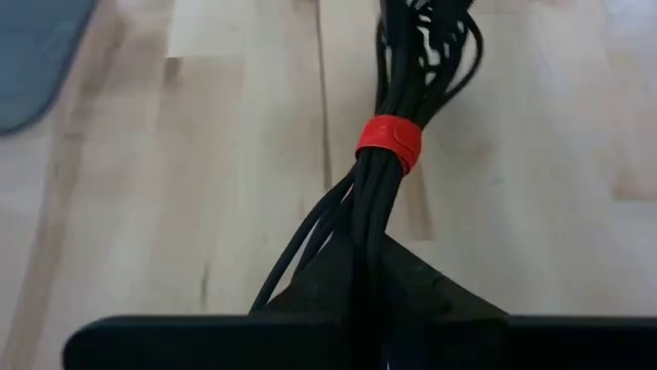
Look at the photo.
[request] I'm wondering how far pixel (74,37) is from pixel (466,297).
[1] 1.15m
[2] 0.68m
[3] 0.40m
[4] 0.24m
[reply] [4] 0.24m
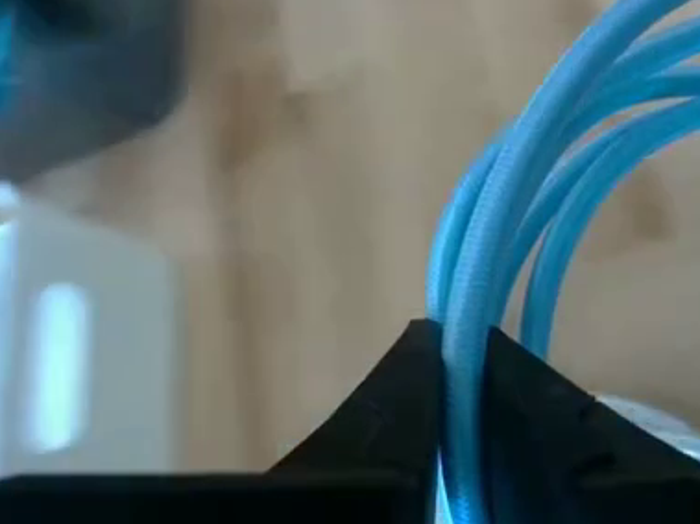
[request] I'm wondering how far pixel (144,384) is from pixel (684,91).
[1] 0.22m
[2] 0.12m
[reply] [1] 0.22m
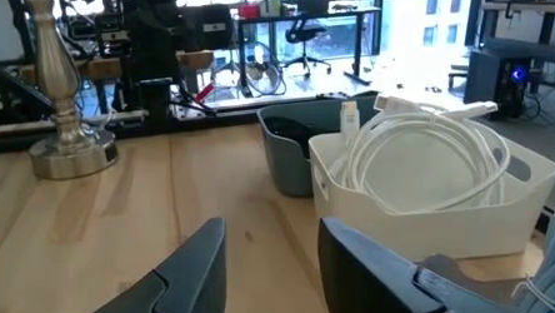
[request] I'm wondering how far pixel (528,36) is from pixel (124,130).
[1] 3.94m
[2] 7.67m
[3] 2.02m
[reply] [1] 3.94m
